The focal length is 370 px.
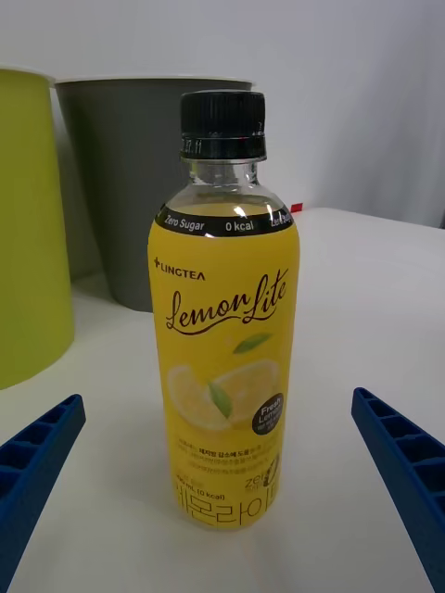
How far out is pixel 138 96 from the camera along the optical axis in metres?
0.29

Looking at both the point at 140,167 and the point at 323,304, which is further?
the point at 323,304

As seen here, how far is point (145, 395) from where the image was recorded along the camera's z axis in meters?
0.29

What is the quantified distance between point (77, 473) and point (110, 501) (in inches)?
1.26

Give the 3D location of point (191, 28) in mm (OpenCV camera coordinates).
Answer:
(-40, -365, 487)

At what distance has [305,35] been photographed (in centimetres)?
60.8

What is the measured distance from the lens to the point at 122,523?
0.643 feet

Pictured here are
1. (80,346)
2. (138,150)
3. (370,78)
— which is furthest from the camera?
(370,78)

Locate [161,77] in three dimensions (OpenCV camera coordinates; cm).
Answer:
(-4.6, -17.3, 28.3)

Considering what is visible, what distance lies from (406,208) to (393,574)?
105.0cm

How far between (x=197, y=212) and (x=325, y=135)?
0.71m

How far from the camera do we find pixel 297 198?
2.450ft

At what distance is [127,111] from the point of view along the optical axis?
11.80 inches

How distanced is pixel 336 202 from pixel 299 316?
0.53 metres

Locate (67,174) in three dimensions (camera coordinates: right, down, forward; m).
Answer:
(-0.186, -0.150, 0.438)

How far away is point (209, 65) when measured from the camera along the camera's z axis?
0.52 metres

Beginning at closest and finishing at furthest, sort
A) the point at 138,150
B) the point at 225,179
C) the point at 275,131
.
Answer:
1. the point at 225,179
2. the point at 138,150
3. the point at 275,131

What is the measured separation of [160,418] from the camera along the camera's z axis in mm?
266

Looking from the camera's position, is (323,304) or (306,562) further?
(323,304)

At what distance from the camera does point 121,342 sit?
358 millimetres

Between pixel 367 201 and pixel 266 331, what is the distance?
880 mm

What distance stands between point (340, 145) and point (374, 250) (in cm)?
31.2
